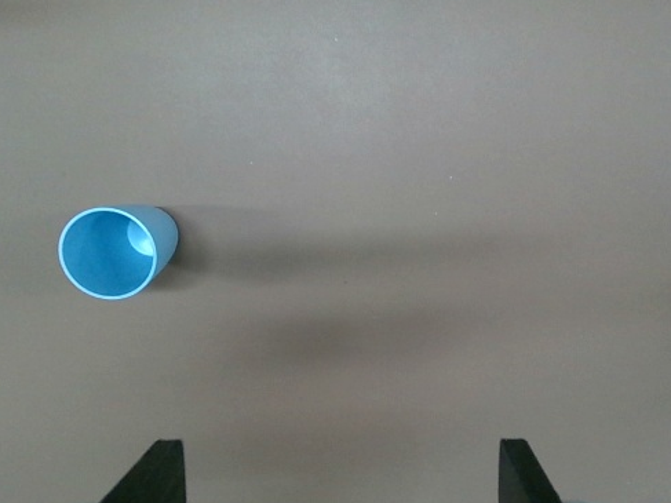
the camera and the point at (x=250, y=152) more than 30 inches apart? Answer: no
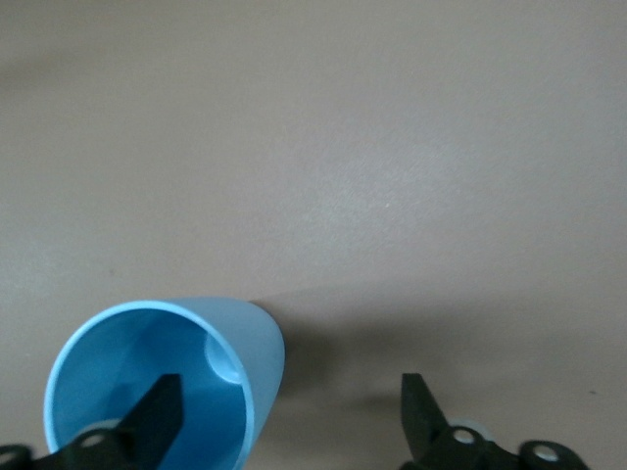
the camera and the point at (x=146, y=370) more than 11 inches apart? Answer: no
